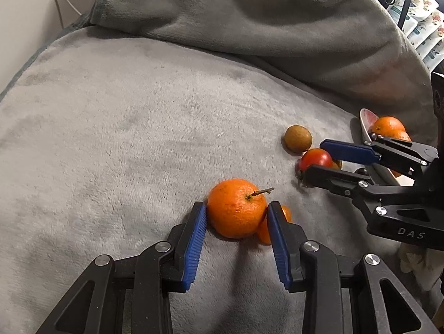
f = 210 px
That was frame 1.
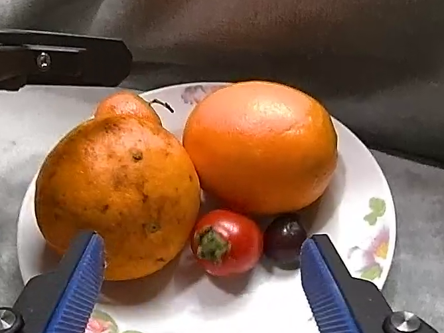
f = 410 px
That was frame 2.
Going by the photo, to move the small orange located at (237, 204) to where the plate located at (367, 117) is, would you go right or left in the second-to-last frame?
Right.
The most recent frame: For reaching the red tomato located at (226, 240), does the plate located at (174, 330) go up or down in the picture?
Up.
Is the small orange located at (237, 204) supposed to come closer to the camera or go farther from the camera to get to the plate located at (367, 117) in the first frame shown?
Farther.
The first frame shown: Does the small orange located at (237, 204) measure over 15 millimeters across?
Yes.
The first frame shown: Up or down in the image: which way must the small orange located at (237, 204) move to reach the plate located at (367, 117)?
Up.
